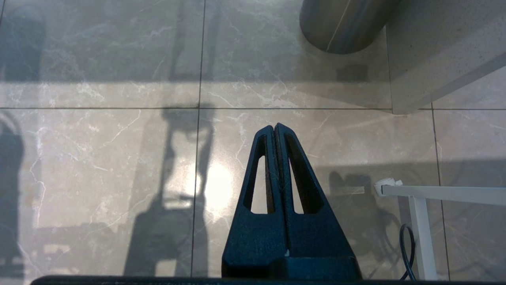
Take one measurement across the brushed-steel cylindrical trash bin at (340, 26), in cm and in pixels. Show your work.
Physical size ~ 19.8 cm
Opposite edges: (300, 26), (382, 26)
Size in pixels = 382 - 300 = 82 px
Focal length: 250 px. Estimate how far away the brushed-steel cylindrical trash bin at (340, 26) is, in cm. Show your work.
Distance = focal length * physical size / size in pixels = 250 * 19.8 / 82 = 60.4 cm
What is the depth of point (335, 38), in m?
0.616
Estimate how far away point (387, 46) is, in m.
0.661
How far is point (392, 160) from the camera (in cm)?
61.7
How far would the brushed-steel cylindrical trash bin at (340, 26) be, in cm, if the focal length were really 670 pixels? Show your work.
Distance = focal length * physical size / size in pixels = 670 * 19.8 / 82 = 161.8 cm
